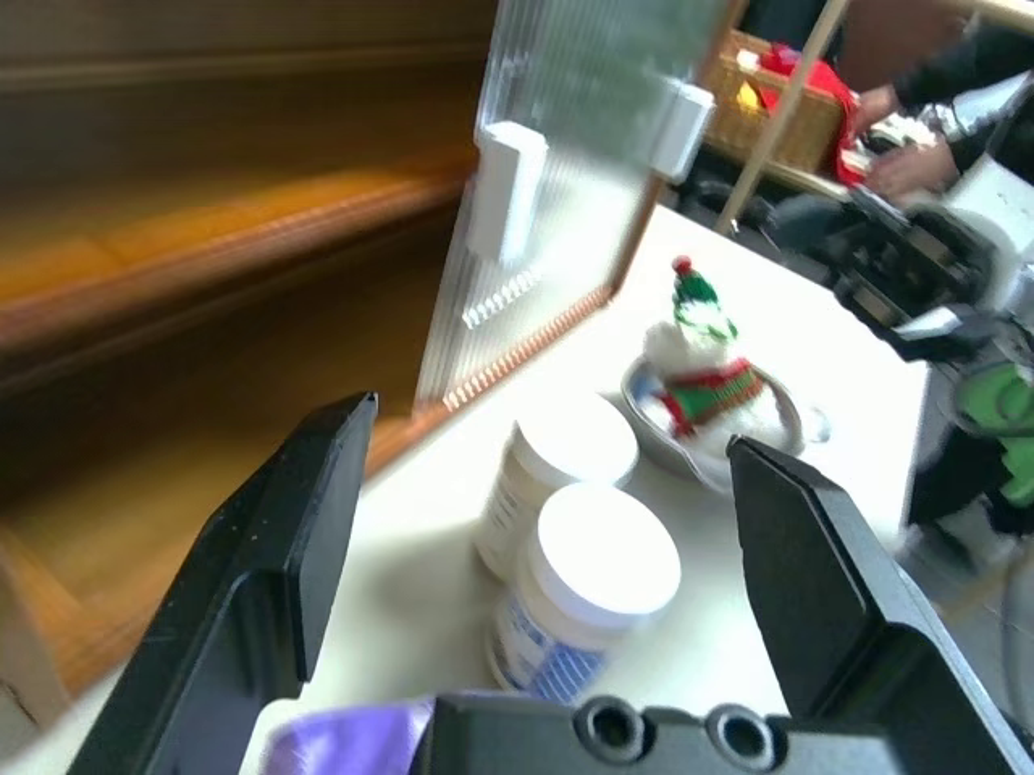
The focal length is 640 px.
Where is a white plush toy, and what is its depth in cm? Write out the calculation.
Location: (716, 399)
Endpoints: (657, 396), (738, 349)
Span in the image = sqrt((738 - 657)**2 + (396 - 349)**2) = 94 px
Physical span ~ 6.2 cm
Distance = focal length * physical span / span in the image = 640 * 6.2 / 94 = 42.2 cm
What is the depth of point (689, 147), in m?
0.442
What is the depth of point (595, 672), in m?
0.247
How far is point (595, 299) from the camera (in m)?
0.523
